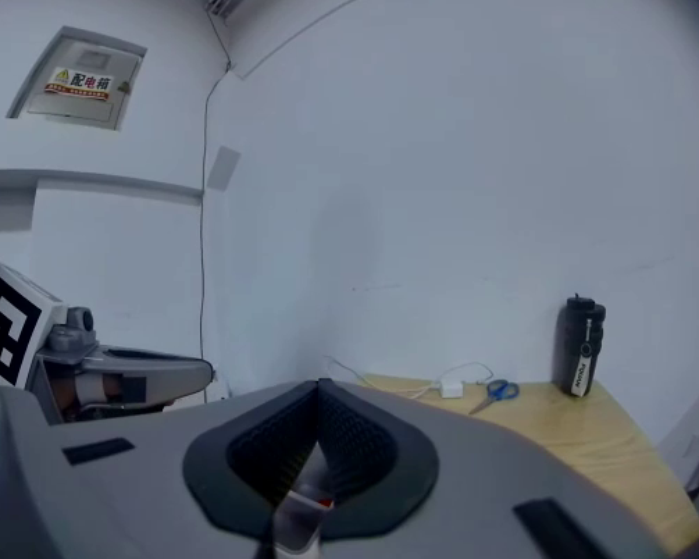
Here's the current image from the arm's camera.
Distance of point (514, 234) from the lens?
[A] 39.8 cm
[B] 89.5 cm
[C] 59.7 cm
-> [A] 39.8 cm
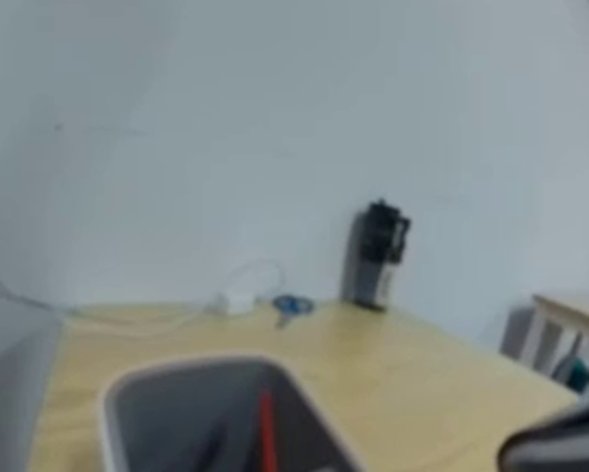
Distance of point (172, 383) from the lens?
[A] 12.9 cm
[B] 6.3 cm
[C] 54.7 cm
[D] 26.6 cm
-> [A] 12.9 cm
